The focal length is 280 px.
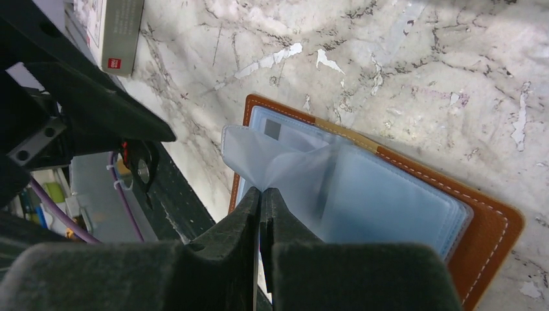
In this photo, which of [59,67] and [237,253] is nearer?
[237,253]

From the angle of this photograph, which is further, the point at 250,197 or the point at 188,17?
the point at 188,17

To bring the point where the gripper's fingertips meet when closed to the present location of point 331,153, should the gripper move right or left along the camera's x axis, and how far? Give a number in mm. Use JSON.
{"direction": "right", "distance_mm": 34}

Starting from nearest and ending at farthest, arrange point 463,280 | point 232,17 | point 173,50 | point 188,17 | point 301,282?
1. point 301,282
2. point 463,280
3. point 232,17
4. point 188,17
5. point 173,50

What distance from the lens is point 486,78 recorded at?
103 millimetres

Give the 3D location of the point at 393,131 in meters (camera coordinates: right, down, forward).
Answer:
(0.055, -0.012, 0.130)

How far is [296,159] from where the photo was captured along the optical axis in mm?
146

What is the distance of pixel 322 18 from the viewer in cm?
14.6

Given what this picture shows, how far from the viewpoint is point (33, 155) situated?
0.165 metres

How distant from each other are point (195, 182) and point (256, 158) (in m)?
0.146

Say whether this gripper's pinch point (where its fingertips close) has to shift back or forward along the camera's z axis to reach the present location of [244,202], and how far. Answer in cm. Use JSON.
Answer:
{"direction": "back", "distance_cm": 3.1}

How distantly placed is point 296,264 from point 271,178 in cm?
10.9

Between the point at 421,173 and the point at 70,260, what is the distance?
4.84 inches

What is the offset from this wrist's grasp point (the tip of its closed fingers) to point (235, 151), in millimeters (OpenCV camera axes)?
(-14, -21, -5)

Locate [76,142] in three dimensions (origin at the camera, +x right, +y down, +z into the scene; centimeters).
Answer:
(-23.2, -1.7, 32.2)

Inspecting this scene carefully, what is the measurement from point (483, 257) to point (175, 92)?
26.0cm

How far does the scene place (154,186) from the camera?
0.344 meters

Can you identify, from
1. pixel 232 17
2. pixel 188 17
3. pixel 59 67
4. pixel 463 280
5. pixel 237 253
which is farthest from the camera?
pixel 188 17

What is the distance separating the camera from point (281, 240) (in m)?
0.078

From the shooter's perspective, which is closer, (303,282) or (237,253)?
(303,282)

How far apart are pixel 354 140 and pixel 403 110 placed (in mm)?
27

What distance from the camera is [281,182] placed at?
14.3 cm

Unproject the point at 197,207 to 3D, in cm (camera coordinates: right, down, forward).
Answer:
(-7.9, 5.0, 27.9)

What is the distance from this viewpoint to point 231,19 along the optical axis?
0.195 meters

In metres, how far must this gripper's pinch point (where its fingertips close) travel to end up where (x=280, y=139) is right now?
0.036

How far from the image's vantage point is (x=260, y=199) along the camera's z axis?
0.411 ft

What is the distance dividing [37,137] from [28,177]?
0.025 meters
